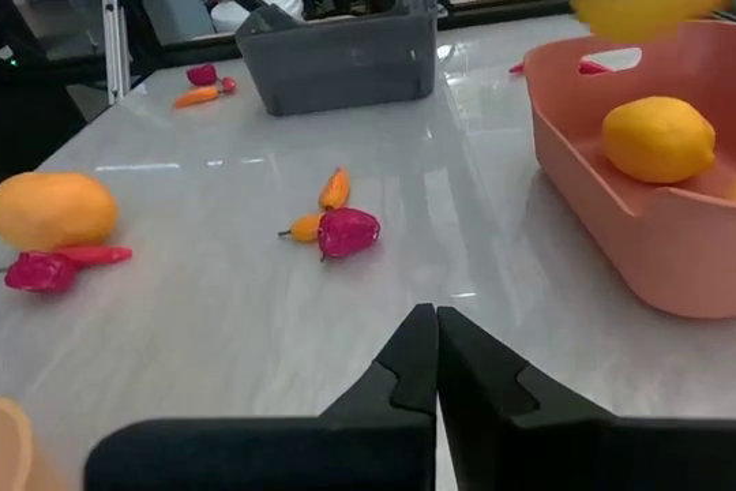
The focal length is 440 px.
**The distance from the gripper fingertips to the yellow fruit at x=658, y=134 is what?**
0.244 meters

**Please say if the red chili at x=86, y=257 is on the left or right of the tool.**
left

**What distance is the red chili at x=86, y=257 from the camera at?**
0.291 meters

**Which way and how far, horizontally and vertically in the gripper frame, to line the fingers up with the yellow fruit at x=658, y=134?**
0.154 meters right / 0.025 meters up

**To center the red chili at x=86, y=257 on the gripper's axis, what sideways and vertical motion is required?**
0.216 meters left / 0.052 meters down

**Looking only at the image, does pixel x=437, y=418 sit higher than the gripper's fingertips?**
no

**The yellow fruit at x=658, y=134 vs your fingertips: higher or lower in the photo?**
higher

